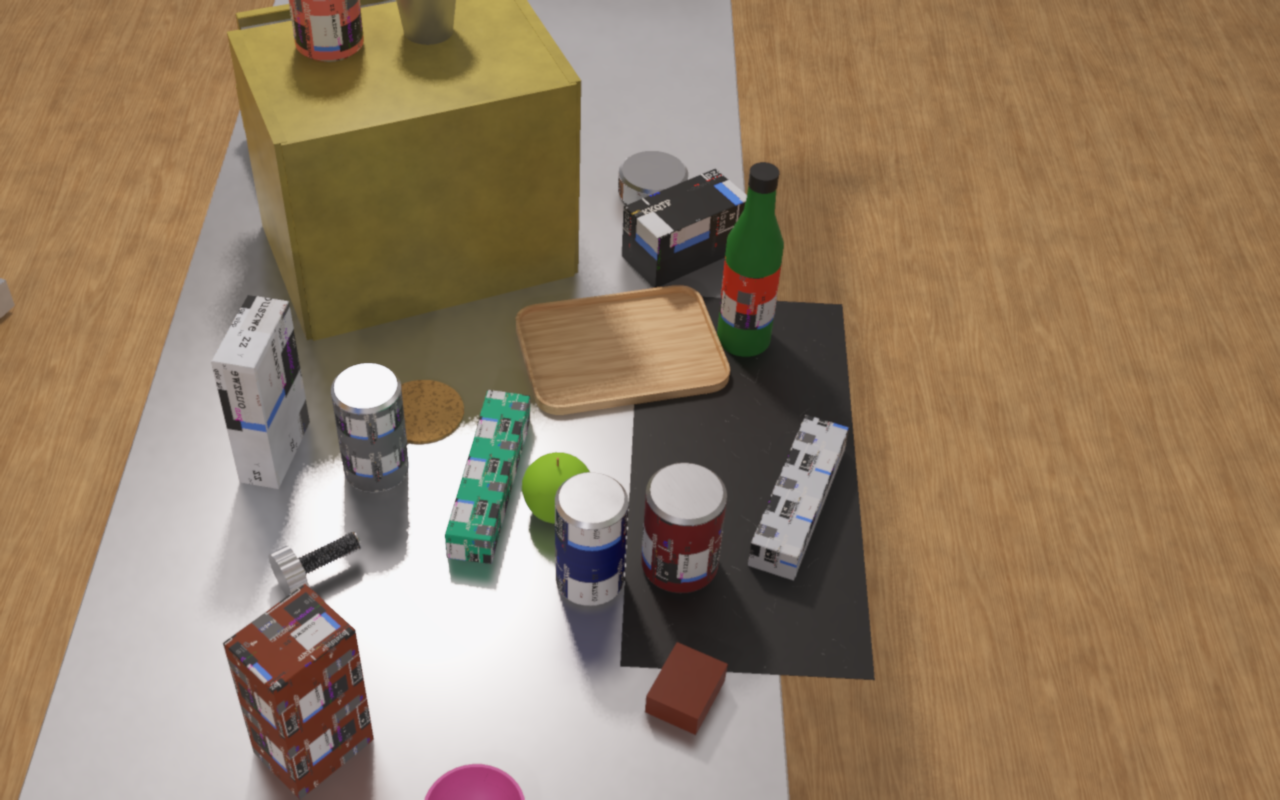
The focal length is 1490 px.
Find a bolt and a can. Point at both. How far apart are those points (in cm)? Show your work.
Bolt: pixel (301, 566), depth ≈ 136.3 cm
Can: pixel (371, 427), depth ≈ 140.9 cm
Difference across the image ≈ 13.8 cm
Depth difference = 140.9 - 136.3 = 4.6 cm
Distance = √(difference across the image² + depth difference²) = √(13.8² + 4.6²) = 14.5 cm
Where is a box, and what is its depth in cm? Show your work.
Position in the image: (681, 227)
Opposite edges: (668, 188), (701, 267)
Apparent size = √((701 - 668)² + (267 - 188)²) = 86 px
True size ≈ 9.9 cm
Distance = focal length · true size / apparent size = 1490 · 9.9 / 86 = 171.5 cm
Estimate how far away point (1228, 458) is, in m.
2.504
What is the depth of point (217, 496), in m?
1.470
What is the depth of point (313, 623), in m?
1.172
